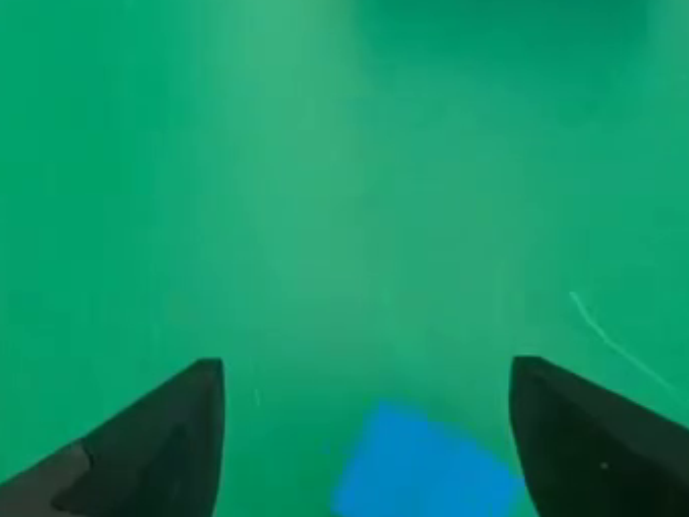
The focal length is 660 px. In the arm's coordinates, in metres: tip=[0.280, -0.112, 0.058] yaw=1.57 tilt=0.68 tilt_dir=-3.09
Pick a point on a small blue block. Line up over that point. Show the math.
Small blue block: at (422, 497)
Spot straight below the gripper: (348, 419)
Offset right in the image ≈ 0.018 m
Offset up in the image ≈ -0.019 m
Image right, in the arm's axes = (cos(yaw), sin(yaw)) = (cos(1.57), sin(1.57)) = (0.001, 1.000)
Image up, in the arm's axes = (-sin(yaw), cos(yaw)) = (-1.000, 0.001)
Move = offset right × image right + offset up × image up = 0.018 × (0.001, 1.000) + (-0.019) × (-1.000, 0.001) = (0.019, 0.018) m
New position = tip + move = (0.280, -0.112) + (0.019, 0.018) = (0.299, -0.094) m
Distance to move = √(0.019² + 0.018²) = 0.026 m
Lined up already (within 0.02 m)? 0.026 ≥ 0.02, so no
